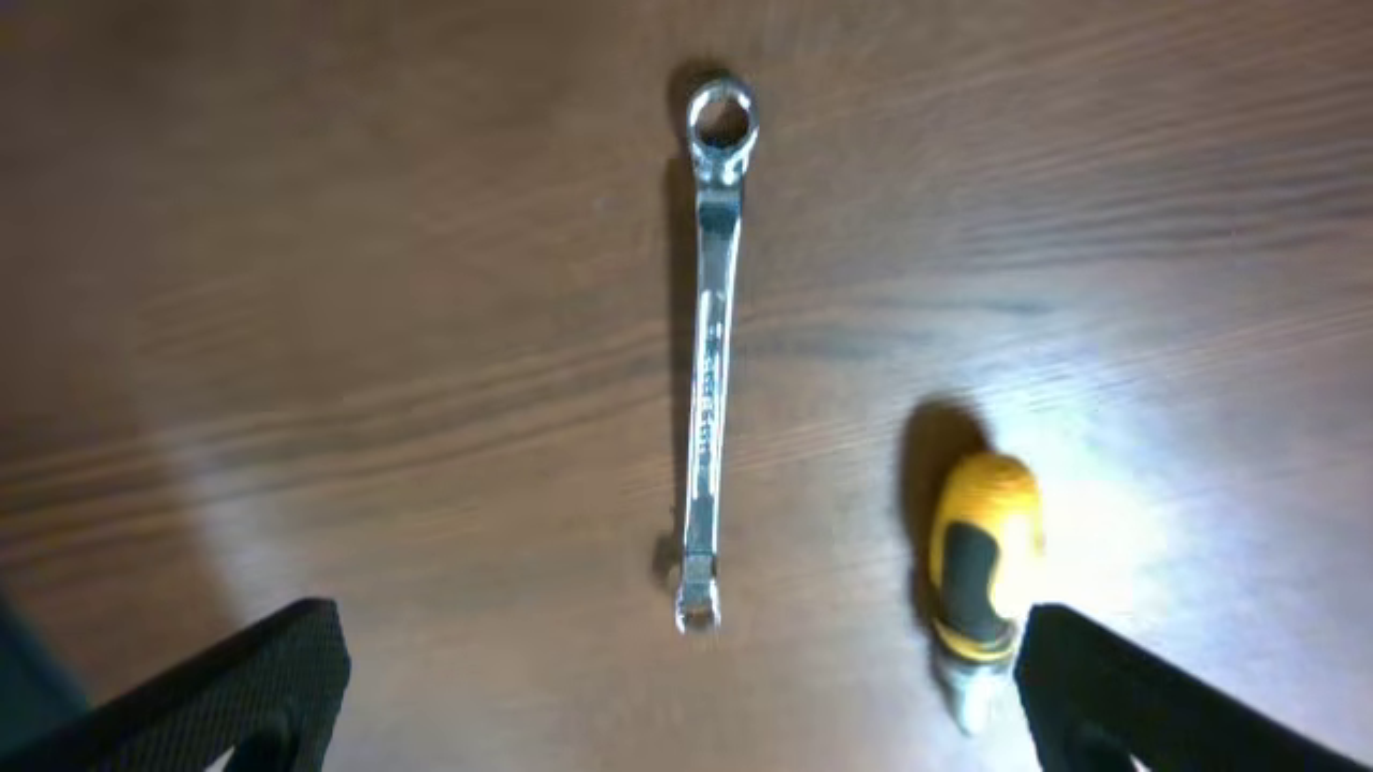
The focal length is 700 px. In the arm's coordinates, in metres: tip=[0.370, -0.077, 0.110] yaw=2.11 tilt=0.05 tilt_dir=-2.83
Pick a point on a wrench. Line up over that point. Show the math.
Wrench: pixel (706, 354)
Spot straight below the gripper: (677, 352)
Offset right in the picture ≈ 0.009 m
Offset up in the picture ≈ 0.001 m
Picture right, in the arm's axes = (cos(yaw), sin(yaw)) = (cos(2.11), sin(2.11)) = (-0.513, 0.858)
Picture up, in the arm's axes = (-sin(yaw), cos(yaw)) = (-0.858, -0.513)
Move = offset right × picture right + offset up × picture up = 0.009 × (-0.513, 0.858) + 0.001 × (-0.858, -0.513) = (-0.005, 0.007) m
Target = tip + move = (0.370, -0.077) + (-0.005, 0.007) = (0.365, -0.070) m
Length of the move = √((-0.005)² + 0.007²) = 0.009 m
Already lined up (within 0.02 m)? 0.009 < 0.02, so yes
